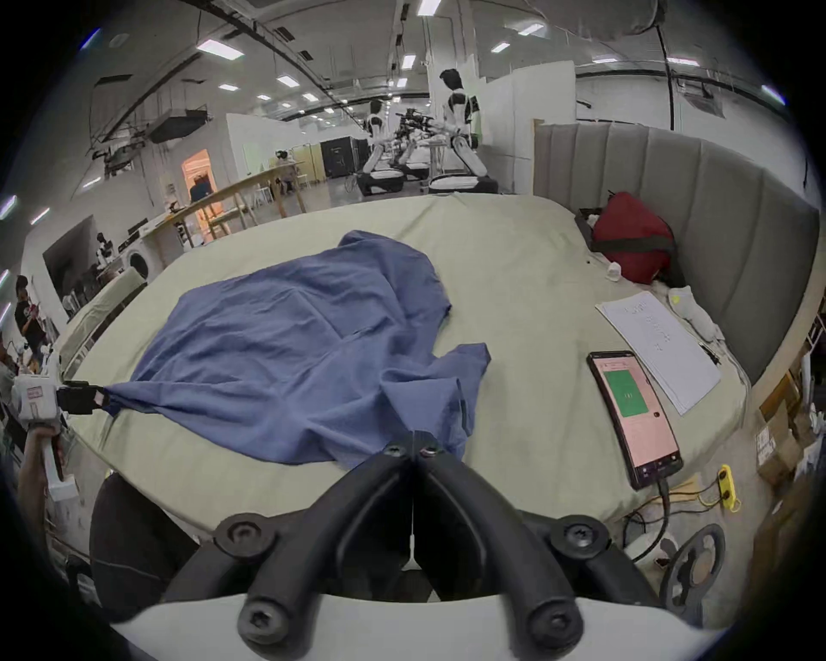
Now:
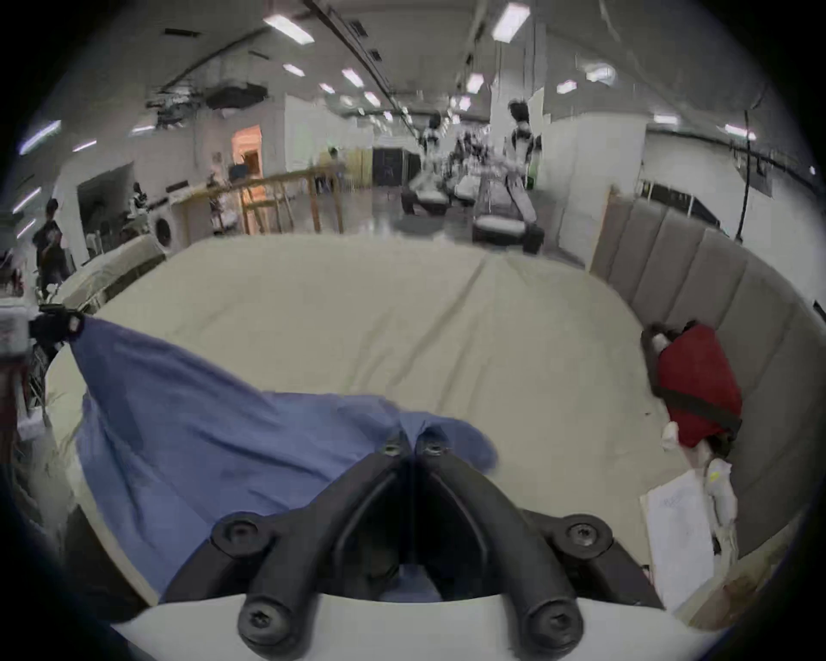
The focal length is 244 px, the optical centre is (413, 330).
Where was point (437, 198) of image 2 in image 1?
[392, 175]
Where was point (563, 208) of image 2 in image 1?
[512, 158]
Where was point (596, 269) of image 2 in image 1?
[536, 192]
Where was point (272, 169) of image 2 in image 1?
[226, 186]
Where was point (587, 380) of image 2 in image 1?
[525, 247]
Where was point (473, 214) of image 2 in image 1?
[428, 181]
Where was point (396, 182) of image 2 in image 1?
[349, 170]
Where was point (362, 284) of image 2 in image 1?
[337, 232]
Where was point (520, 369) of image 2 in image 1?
[466, 247]
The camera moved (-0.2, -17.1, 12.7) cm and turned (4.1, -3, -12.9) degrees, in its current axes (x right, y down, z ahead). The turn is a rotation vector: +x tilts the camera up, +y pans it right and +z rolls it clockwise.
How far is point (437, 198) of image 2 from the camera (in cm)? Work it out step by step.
Same point in image 1: (392, 175)
Lens distortion: too large to triangulate
Depth ≈ 318.7 cm
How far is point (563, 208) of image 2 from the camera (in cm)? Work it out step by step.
Same point in image 1: (512, 158)
Lens distortion: too large to triangulate
Depth ≈ 238.4 cm
